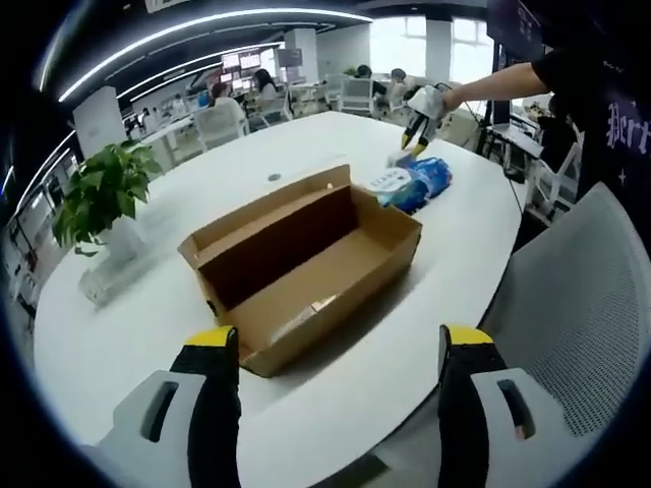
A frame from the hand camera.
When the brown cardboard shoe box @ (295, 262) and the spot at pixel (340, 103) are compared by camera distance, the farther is the spot at pixel (340, 103).
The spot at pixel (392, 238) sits 0.357 metres from the camera.
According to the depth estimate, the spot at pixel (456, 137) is 2.380 metres from the camera.
